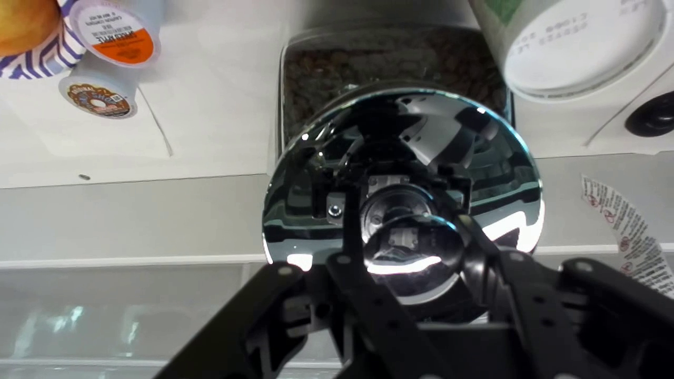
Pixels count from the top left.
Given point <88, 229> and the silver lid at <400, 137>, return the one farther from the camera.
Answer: point <88, 229>
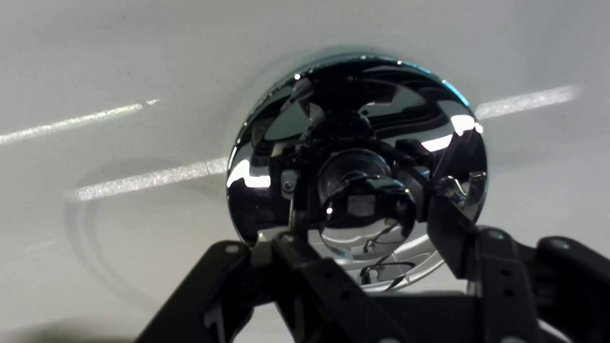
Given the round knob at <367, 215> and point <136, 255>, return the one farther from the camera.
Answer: point <136, 255>
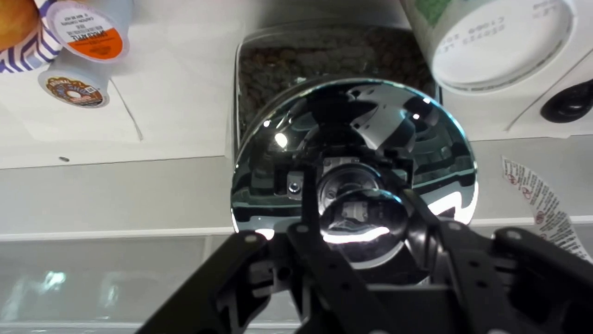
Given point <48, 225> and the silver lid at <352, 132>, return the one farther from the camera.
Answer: point <48, 225>
